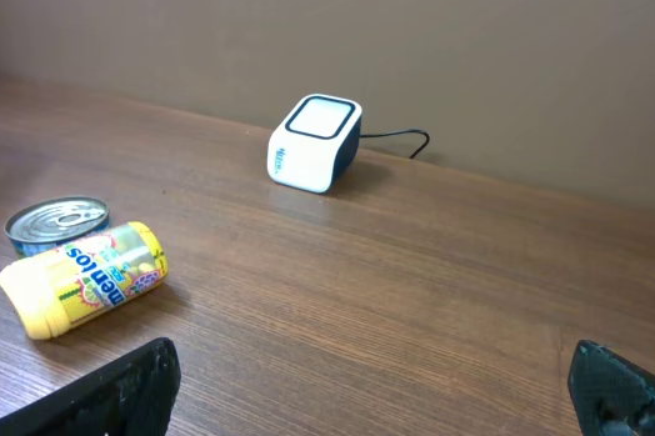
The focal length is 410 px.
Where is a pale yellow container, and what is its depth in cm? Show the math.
Location: (63, 285)
Opposite edges: (69, 242), (102, 311)
Size in pixels = sqrt((102 - 69)**2 + (311 - 242)**2) = 76 px
Real size ~ 5.4 cm
Distance from the camera = focal length * real size / size in pixels = 410 * 5.4 / 76 = 29.1 cm
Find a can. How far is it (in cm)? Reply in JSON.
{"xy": [51, 222], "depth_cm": 34.8}
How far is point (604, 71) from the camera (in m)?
0.505
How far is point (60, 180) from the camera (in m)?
0.472
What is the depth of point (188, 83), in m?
0.703
